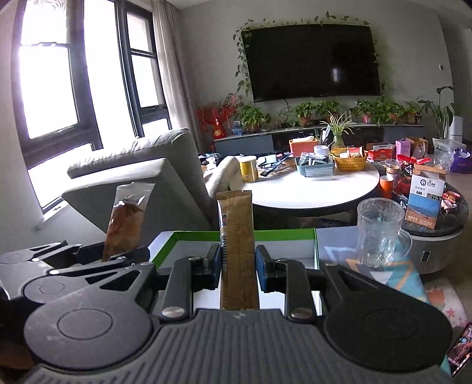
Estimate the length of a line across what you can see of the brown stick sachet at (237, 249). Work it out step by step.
Actual size ≈ 1.9 cm
Edges: (223, 250), (255, 249)
Size in the image = √((255 − 223)² + (250 − 249)²) = 32 px
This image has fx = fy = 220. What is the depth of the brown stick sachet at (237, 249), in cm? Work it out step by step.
Depth = focal length × actual size ÷ size in the image = 220 × 1.9 ÷ 32 = 13.1 cm
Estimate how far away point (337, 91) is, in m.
2.175
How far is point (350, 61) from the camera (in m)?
1.961
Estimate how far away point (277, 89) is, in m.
2.317
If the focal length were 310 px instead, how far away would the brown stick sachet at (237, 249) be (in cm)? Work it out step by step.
Depth = focal length × actual size ÷ size in the image = 310 × 1.9 ÷ 32 = 18.4 cm
